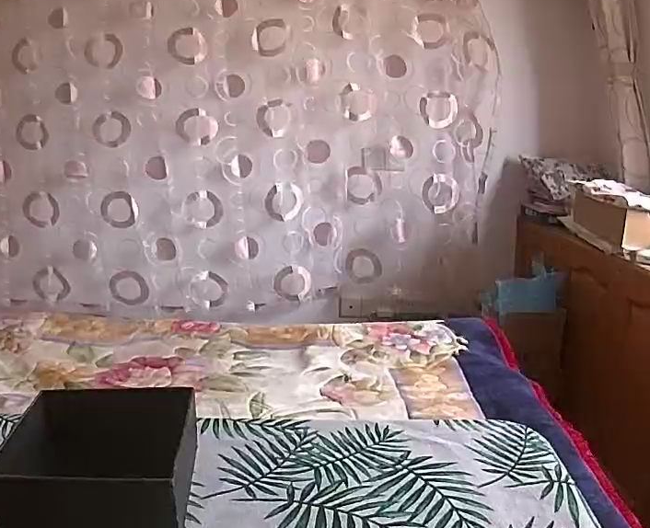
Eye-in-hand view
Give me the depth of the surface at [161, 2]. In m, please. ~2.0 meters
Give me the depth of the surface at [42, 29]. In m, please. ~1.9 meters
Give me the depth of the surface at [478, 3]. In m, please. ~2.1 meters
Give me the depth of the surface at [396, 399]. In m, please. ~1.2 meters
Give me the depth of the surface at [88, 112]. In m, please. ~2.0 meters
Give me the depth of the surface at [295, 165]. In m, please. ~2.2 meters
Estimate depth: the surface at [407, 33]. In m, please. ~2.1 meters
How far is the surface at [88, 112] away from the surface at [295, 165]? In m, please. ~0.8 meters
